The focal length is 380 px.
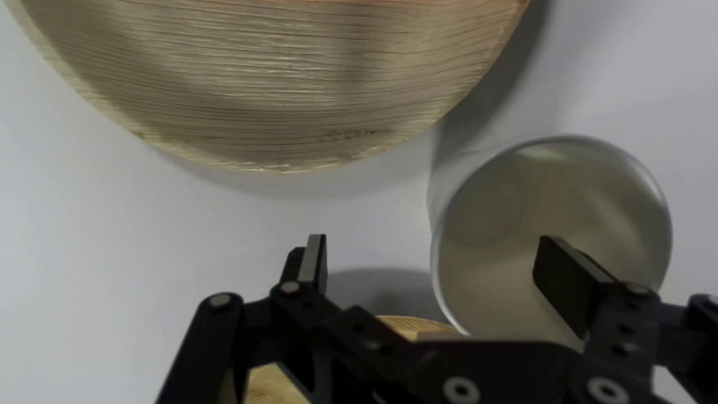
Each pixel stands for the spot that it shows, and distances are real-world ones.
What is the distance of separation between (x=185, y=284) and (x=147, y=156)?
78 mm

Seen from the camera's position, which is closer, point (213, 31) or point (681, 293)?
point (213, 31)

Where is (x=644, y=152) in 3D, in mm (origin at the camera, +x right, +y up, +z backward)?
(156, 26, -206)

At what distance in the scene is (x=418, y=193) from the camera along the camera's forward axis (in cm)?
21.5

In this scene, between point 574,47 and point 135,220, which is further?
point 135,220

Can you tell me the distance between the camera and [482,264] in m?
0.21

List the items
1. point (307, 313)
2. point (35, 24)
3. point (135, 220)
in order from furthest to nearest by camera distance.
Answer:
point (135, 220) → point (35, 24) → point (307, 313)

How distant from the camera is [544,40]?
0.20 metres

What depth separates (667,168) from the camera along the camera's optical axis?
8.18 inches

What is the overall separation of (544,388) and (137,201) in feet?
0.72

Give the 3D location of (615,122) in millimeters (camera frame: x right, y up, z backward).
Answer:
(139, 42, -203)

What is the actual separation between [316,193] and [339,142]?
0.04 metres

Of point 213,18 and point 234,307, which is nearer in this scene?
point 234,307

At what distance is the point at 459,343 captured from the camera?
8.5cm

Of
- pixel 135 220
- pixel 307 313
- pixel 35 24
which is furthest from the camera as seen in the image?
pixel 135 220

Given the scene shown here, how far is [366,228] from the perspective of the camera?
221 millimetres

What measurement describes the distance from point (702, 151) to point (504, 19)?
137 mm

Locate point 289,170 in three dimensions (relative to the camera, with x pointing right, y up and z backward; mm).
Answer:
(-31, 15, -189)

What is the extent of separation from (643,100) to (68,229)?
326mm

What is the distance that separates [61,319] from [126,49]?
0.17 metres

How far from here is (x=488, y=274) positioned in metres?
0.21

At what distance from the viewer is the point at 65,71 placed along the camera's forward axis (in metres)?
0.18

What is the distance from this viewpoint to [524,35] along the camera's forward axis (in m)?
0.20
